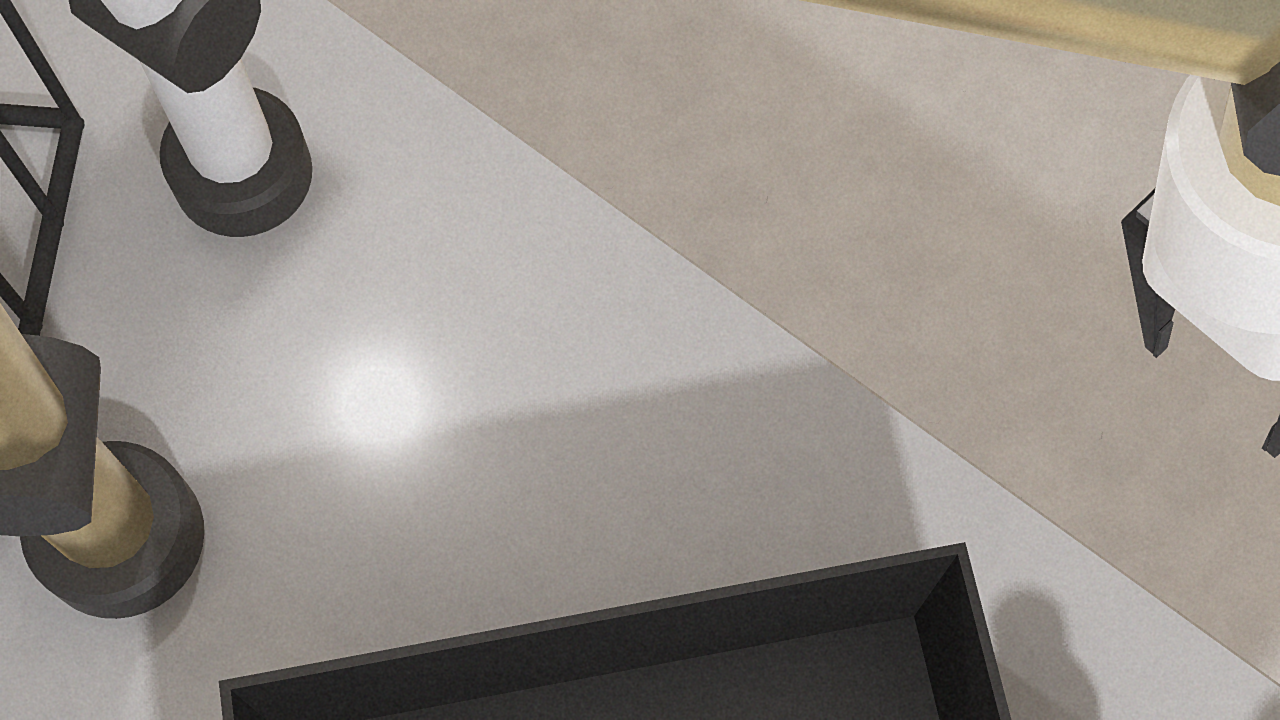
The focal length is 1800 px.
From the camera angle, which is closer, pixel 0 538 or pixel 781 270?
pixel 0 538

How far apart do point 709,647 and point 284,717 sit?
18.8 cm

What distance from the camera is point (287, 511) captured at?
0.850 m

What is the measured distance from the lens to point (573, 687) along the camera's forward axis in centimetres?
81.9

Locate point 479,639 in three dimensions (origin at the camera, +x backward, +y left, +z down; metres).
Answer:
(-0.708, 0.063, 0.110)

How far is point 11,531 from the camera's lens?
0.706 metres

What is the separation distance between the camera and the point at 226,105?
31.78 inches

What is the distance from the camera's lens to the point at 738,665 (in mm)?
823

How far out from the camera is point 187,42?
2.395 ft

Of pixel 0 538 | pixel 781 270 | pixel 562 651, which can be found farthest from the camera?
pixel 781 270

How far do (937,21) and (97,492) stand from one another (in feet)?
1.523

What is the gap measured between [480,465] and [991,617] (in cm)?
25.0

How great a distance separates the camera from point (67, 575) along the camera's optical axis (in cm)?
80.3

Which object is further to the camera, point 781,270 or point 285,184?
point 781,270

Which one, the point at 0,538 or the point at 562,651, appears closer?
the point at 562,651

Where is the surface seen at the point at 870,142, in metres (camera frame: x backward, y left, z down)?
(-1.651, -0.211, -0.199)

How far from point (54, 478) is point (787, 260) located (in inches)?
39.75

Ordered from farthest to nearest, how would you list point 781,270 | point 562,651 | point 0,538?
point 781,270 > point 0,538 > point 562,651

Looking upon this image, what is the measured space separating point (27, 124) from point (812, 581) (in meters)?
0.472

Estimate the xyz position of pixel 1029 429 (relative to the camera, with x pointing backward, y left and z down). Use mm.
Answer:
(-1556, -336, 60)

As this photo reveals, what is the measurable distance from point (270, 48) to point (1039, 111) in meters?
0.921

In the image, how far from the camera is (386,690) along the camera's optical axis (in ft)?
2.495

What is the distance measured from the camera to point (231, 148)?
84.1 centimetres
